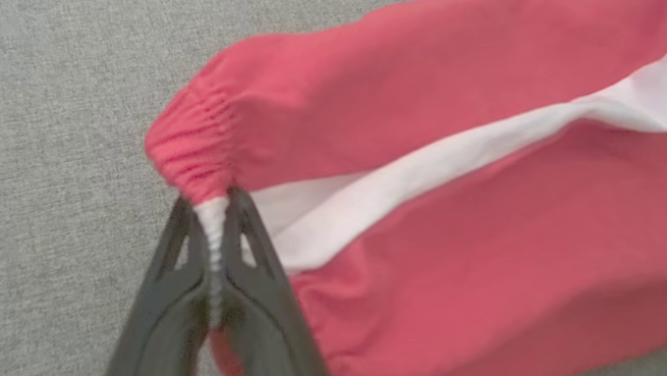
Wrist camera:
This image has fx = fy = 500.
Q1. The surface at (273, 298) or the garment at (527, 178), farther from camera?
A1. The more distant is the garment at (527, 178).

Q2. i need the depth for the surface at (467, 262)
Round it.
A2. I'd estimate 14 centimeters.

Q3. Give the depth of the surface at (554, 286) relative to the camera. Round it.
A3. 15 centimeters, roughly.

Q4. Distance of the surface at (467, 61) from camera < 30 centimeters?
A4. Yes.

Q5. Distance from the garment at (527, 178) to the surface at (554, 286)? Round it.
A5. Roughly 3 centimeters in a straight line.

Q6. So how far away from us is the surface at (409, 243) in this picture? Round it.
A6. 13 centimeters from the camera.

